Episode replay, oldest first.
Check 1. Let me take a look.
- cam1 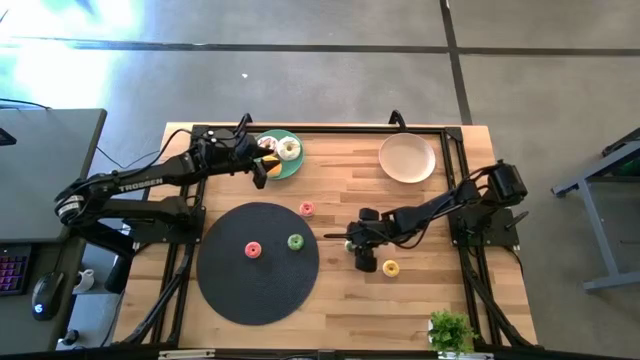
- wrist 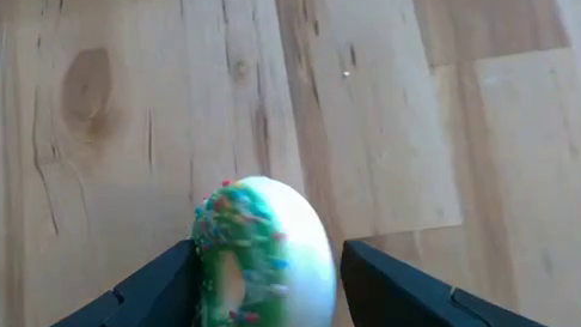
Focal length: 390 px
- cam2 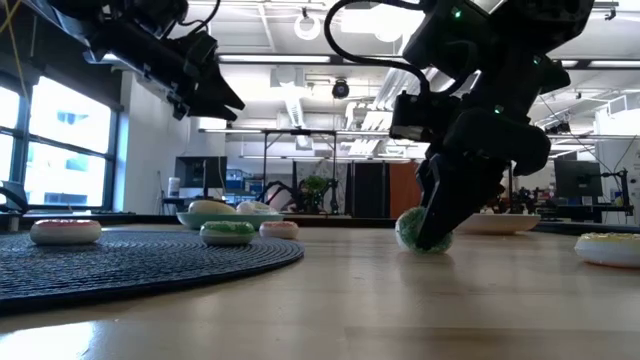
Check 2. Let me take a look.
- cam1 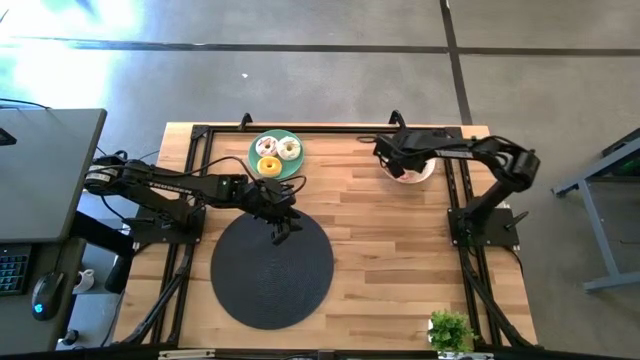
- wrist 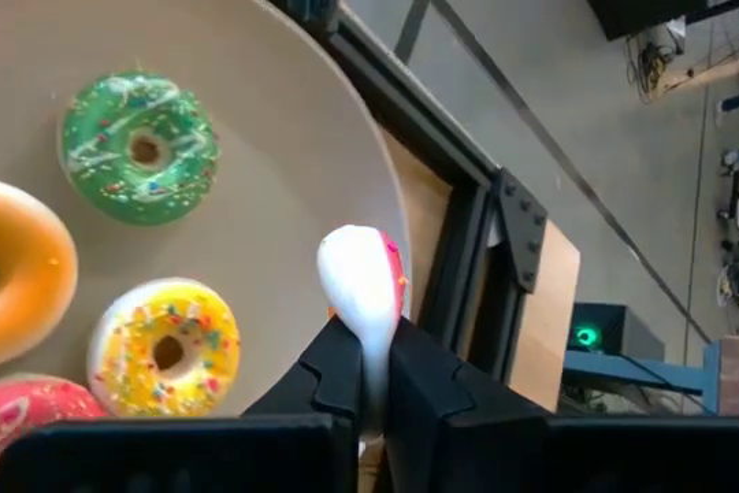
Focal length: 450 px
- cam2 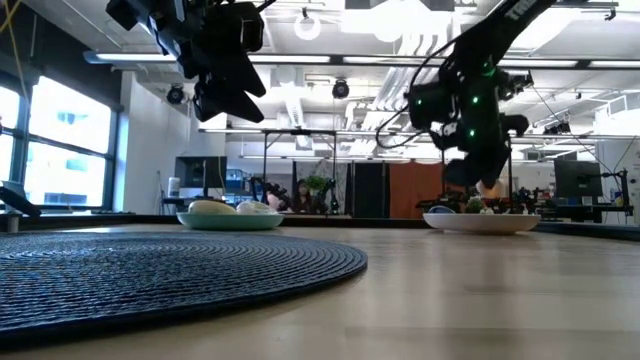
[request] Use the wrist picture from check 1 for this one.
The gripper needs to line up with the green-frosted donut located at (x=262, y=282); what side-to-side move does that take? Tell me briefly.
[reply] Approximately 0.5cm to the left.
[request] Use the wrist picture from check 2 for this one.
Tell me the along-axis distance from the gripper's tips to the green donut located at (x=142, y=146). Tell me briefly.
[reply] 6.0cm forward.
